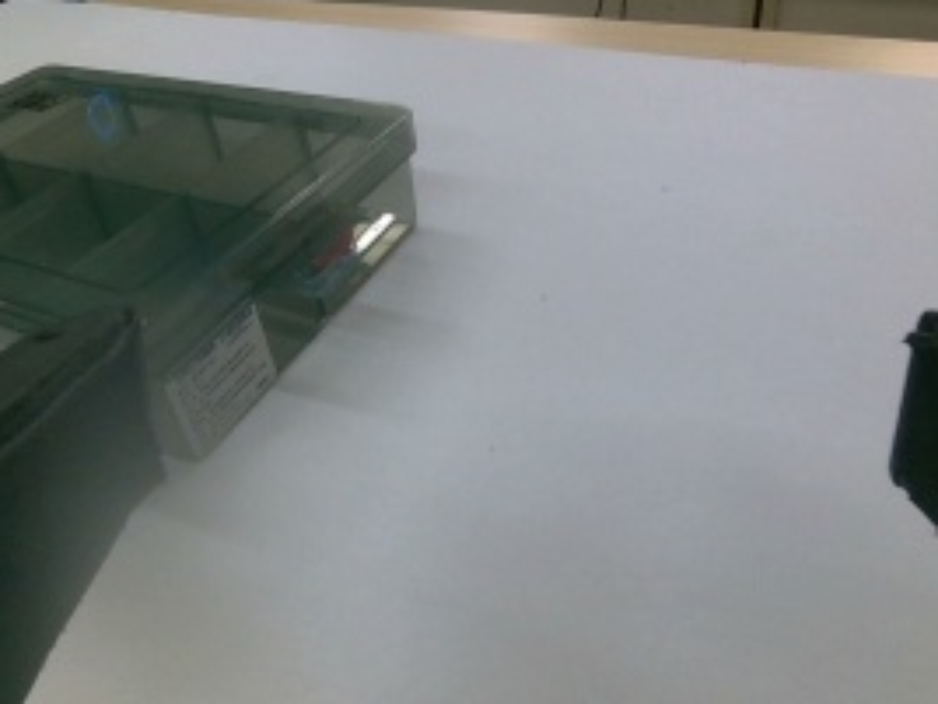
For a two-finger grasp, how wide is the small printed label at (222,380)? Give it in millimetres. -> It's about 32 millimetres across.
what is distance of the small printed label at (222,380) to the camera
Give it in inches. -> I'd estimate 8.0 inches.
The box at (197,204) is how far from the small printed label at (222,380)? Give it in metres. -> The distance is about 0.057 metres.
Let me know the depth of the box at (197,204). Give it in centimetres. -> The box at (197,204) sits about 22.8 centimetres away.
